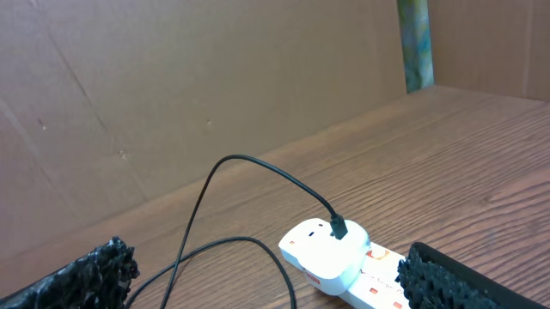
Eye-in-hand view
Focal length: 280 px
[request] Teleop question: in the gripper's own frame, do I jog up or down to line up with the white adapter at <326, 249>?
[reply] down
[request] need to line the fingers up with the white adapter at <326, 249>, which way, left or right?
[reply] right
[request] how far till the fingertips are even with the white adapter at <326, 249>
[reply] 13 cm
